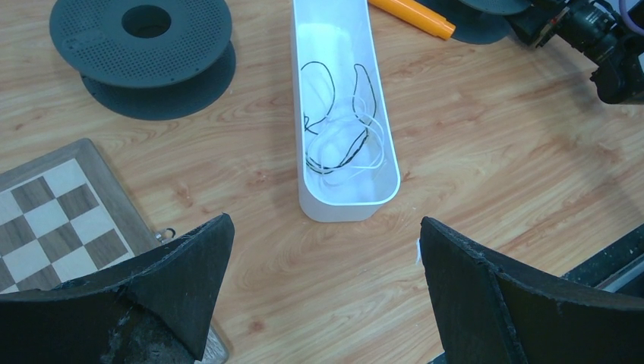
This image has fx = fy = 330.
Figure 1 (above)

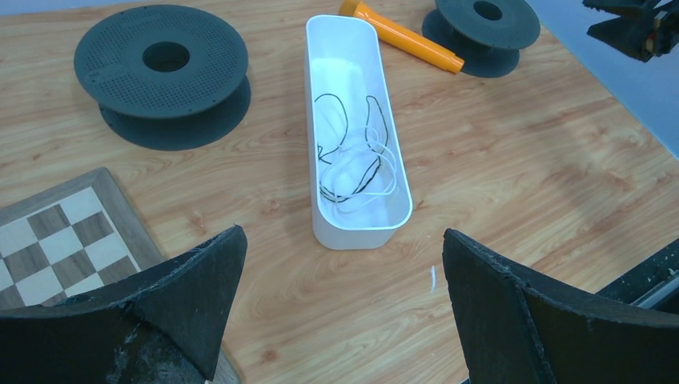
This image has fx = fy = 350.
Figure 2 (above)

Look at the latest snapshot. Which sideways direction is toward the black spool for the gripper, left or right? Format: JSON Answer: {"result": "left"}
